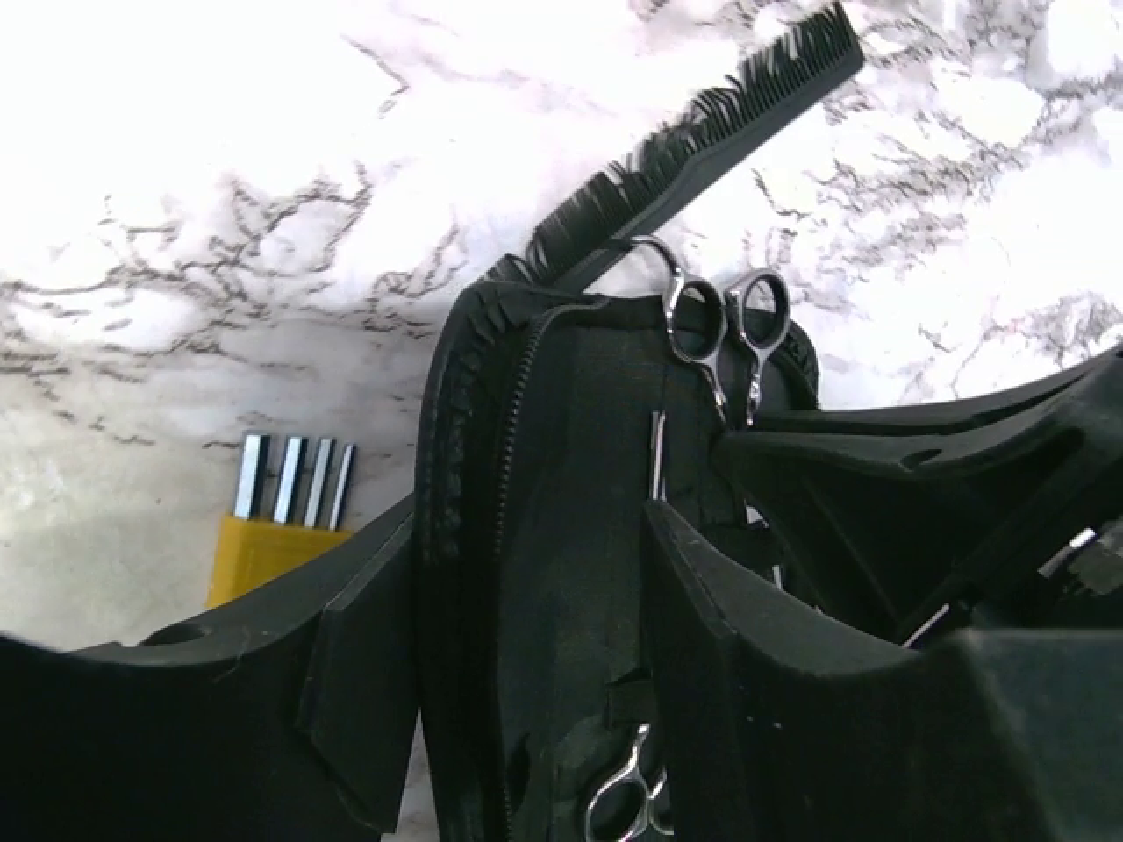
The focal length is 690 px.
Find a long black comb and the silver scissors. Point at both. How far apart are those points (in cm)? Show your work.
Long black comb: pixel (727, 123), depth ≈ 21.4 cm
Silver scissors: pixel (727, 307), depth ≈ 22.1 cm
Offset across the image ≈ 5.7 cm
Depth offset = 22.1 - 21.4 = 0.7 cm
Total distance = sqrt(offset across the image^2 + depth offset^2) = sqrt(5.7^2 + 0.7^2) = 5.7 cm
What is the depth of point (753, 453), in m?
0.21
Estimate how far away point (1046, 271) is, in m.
0.33
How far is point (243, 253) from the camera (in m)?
0.15
